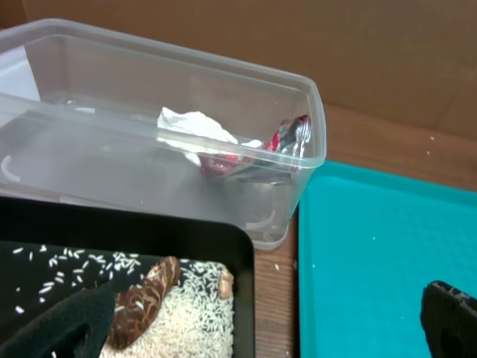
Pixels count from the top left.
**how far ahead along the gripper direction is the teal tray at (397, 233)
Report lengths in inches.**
Approx. 9.0 inches.

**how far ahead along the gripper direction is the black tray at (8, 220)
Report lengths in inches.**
Approx. 5.2 inches.

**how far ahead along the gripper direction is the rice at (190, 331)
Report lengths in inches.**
Approx. 3.4 inches.

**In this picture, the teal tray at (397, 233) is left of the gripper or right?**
Right, as far as I can tell.

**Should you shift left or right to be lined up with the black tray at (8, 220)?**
Going by the photo, left.

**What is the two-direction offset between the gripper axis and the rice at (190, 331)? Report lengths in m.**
The sideways and vertical offset from the gripper's axis to the rice at (190, 331) is 0.055 meters left and 0.123 meters down.

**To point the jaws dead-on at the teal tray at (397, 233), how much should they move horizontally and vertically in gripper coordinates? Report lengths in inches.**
To center the teal tray at (397, 233) on the tool axis, the gripper moves 5.7 inches right and 5.5 inches down.

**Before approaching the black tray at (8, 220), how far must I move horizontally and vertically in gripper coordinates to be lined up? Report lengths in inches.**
Move the gripper 7.7 inches left and 2.4 inches down.

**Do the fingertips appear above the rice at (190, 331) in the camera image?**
Yes.

